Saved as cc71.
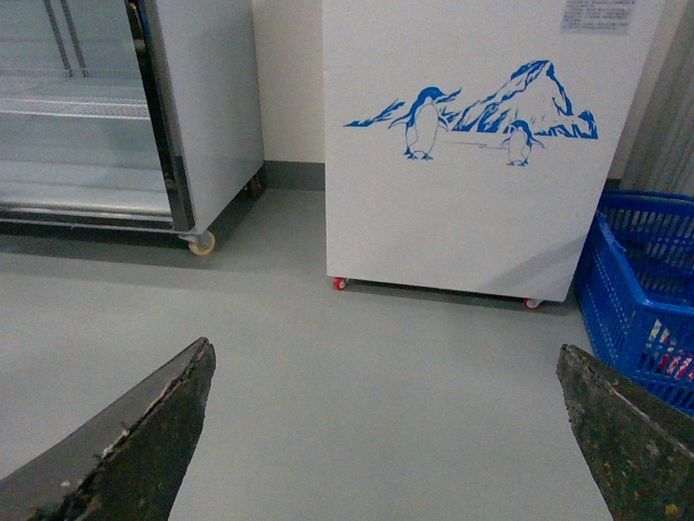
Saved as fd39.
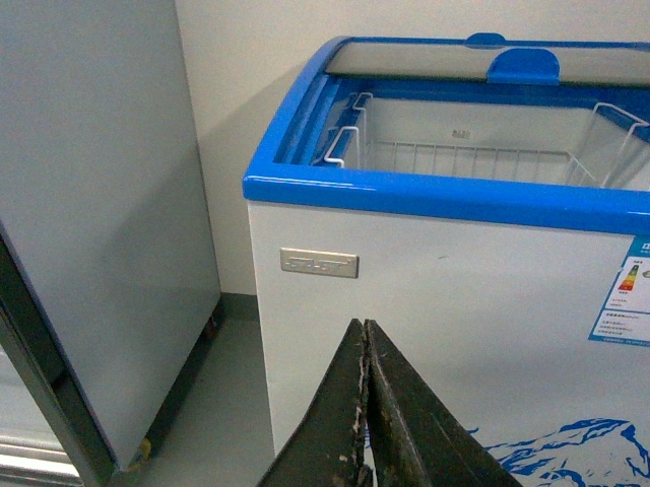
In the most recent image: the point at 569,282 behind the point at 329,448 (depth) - 27.1 cm
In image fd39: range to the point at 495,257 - 33.2 cm
